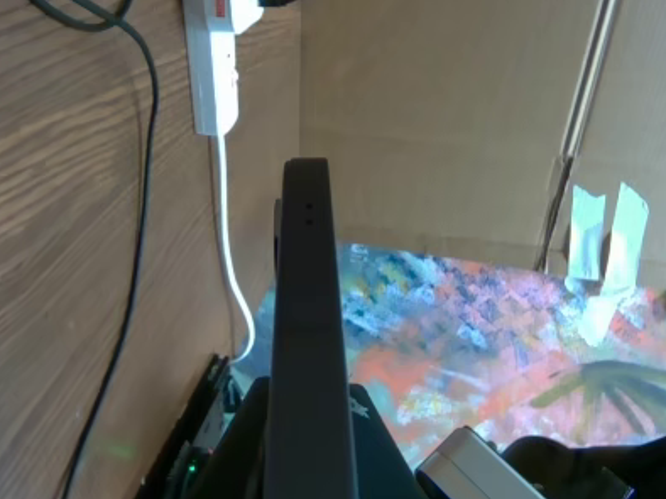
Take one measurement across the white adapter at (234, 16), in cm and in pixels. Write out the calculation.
Real size ≈ 6.7 cm
Edge pixels: (184, 21), (261, 14)
Apparent size = √((261 − 184)² + (21 − 14)²) = 77 px
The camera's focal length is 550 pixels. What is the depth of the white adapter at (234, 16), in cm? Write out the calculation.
Depth = focal length × real size ÷ apparent size = 550 × 6.7 ÷ 77 = 47.9 cm
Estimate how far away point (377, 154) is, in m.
0.916
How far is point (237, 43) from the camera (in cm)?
59.9
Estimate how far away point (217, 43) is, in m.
0.486
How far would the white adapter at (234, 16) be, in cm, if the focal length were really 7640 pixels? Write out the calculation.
Depth = focal length × real size ÷ apparent size = 7640 × 6.7 ÷ 77 = 664.8 cm
